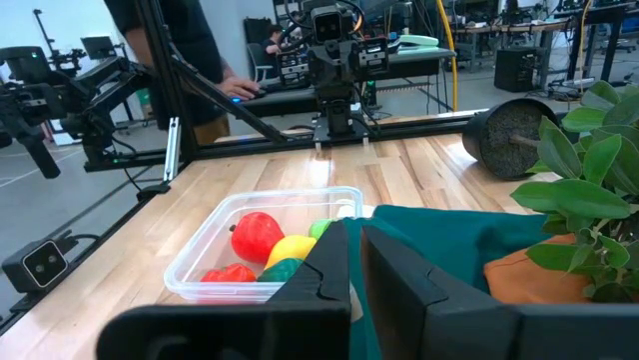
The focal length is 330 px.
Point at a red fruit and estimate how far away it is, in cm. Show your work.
Position in the image: (258, 234)
Edges: (241, 257), (269, 216)
Apparent span = sqrt((269 - 241)^2 + (257 - 216)^2) = 50 px
True span: about 5.5 cm
Depth = focal length * true span / apparent span = 330 * 5.5 / 50 = 36.3 cm
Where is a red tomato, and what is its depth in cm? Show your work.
Position in the image: (236, 273)
Edges: (207, 272), (252, 272)
Apparent span = 252 - 207 = 45 px
True span: about 4.1 cm
Depth = focal length * true span / apparent span = 330 * 4.1 / 45 = 30.1 cm
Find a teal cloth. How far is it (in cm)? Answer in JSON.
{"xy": [460, 239], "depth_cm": 35.7}
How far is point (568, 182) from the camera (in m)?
0.24
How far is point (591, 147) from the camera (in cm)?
22.1
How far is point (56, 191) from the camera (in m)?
3.01
